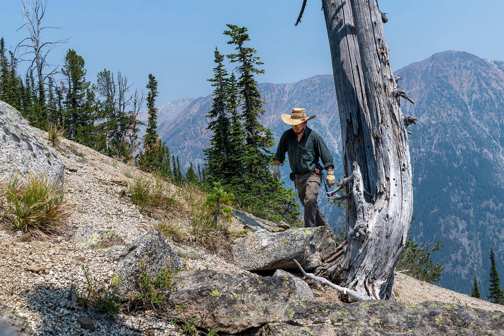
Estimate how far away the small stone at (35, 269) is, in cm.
334.2
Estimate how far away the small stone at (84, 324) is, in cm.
291.0
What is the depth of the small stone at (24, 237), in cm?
383.4
